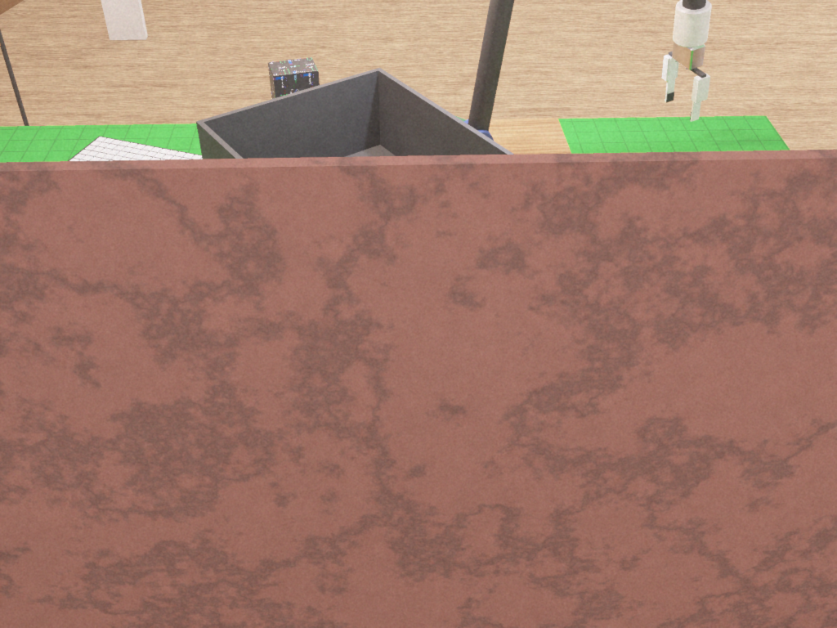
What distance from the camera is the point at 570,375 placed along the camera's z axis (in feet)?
4.086

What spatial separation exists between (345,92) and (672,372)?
901mm

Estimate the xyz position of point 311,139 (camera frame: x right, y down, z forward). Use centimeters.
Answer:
(-21.3, -34.9, 180.5)

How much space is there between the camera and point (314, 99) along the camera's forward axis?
1758 mm

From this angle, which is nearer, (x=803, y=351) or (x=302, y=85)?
(x=803, y=351)

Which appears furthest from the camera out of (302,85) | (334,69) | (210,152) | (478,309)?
(334,69)

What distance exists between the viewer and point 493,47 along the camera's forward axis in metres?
1.627

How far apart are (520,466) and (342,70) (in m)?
2.579

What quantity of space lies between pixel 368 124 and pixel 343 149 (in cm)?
7.2

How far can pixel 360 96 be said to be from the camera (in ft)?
5.969

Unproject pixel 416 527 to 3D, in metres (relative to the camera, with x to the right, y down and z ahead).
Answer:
(-0.003, 0.341, 1.448)

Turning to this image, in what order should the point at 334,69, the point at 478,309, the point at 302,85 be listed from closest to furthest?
the point at 478,309 → the point at 302,85 → the point at 334,69

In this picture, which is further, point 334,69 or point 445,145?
point 334,69

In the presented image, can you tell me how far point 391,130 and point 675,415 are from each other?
0.873 m

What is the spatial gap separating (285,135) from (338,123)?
12.1cm

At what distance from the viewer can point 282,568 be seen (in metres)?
1.506

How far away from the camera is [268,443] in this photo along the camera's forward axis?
1310 mm

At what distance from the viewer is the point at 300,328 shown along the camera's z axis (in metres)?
1.172

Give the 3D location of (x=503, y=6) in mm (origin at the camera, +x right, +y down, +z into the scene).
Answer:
(149, -538, 1581)

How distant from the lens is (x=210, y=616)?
1589mm

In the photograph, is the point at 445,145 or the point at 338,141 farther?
the point at 338,141

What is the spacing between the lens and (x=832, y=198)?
107.4 cm

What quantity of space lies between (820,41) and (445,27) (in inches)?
62.78
